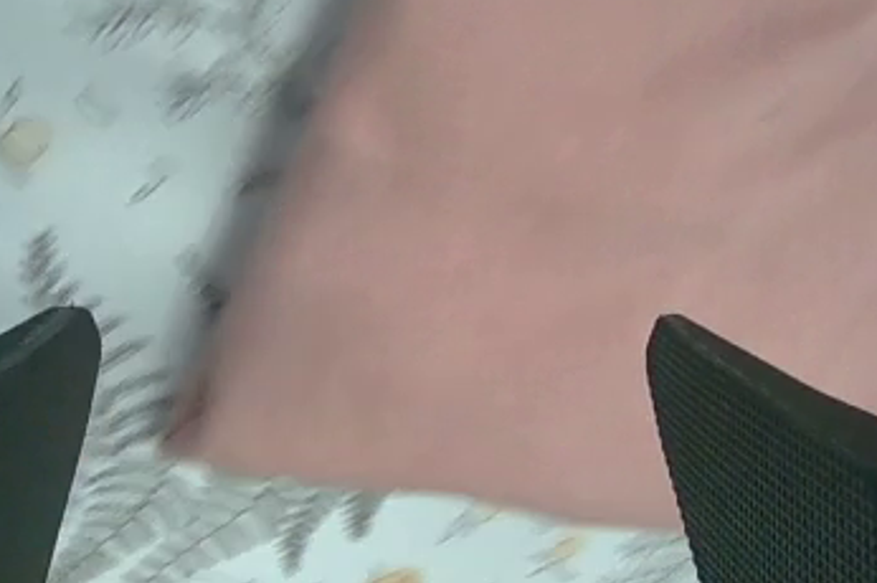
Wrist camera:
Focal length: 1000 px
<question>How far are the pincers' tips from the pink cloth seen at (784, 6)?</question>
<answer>Approx. 14.4 centimetres</answer>
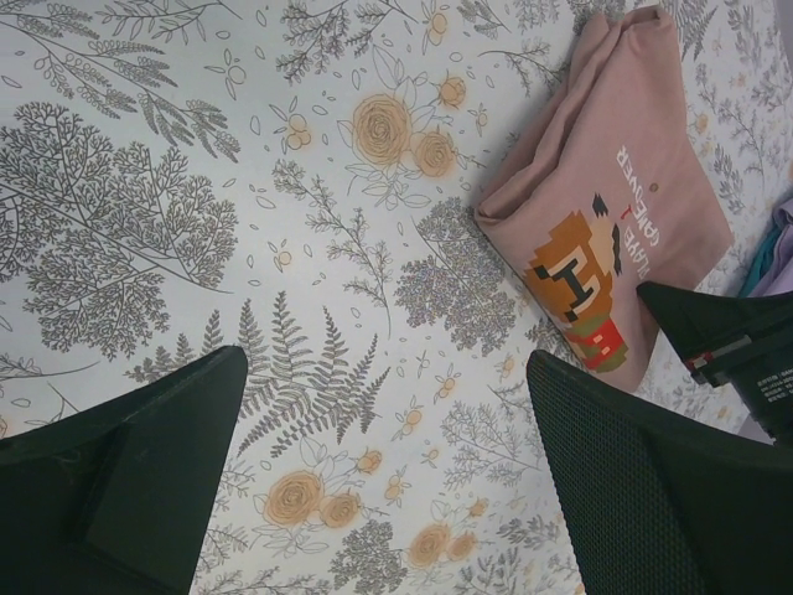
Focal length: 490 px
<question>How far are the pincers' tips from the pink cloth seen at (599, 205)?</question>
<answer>Approx. 25.5 centimetres</answer>
